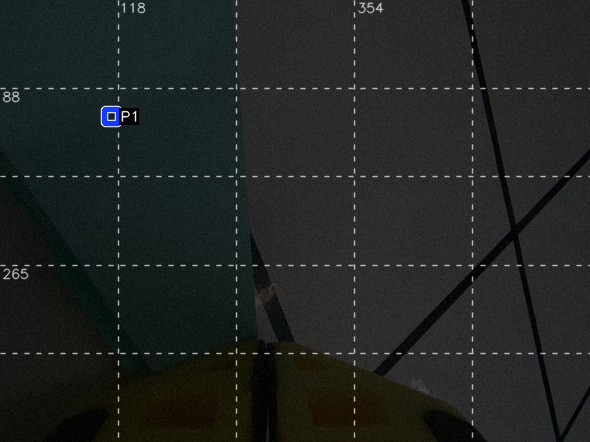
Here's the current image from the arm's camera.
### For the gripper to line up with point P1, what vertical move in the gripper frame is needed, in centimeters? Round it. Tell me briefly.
Just 5 cm up.

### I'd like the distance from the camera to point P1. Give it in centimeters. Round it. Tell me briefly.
About 7 cm.

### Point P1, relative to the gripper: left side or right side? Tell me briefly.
Easy: left.

